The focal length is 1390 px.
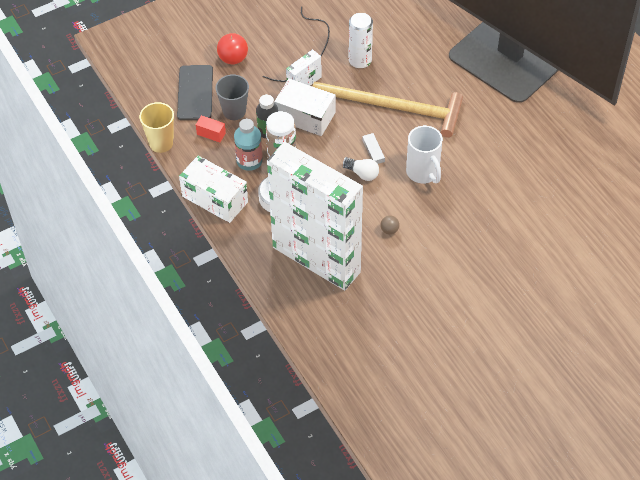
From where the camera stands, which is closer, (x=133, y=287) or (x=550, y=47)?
(x=133, y=287)

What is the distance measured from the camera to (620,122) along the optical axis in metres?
3.089

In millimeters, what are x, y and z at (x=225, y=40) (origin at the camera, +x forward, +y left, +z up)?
(3153, 214, 451)

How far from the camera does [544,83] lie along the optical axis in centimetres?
315.1

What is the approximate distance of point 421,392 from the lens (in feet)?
8.903

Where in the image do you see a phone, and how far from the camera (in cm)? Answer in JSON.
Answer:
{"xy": [195, 92], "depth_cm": 313.9}

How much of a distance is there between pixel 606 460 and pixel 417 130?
0.797 m

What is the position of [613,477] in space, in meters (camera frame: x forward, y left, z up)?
(2.608, -0.549, -0.444)

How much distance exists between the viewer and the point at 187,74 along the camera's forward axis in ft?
10.400

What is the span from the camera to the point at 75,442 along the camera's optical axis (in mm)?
3587

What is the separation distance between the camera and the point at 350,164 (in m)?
2.991

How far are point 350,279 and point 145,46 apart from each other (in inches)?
31.74

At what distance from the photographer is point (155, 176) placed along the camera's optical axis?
13.348 feet

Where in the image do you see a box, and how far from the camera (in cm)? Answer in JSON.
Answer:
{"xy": [315, 215], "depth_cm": 269.9}

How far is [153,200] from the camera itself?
4020 mm

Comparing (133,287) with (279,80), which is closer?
(133,287)

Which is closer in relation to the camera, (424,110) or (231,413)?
(231,413)

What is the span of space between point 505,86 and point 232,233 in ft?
2.353

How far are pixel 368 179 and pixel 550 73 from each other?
1.697ft
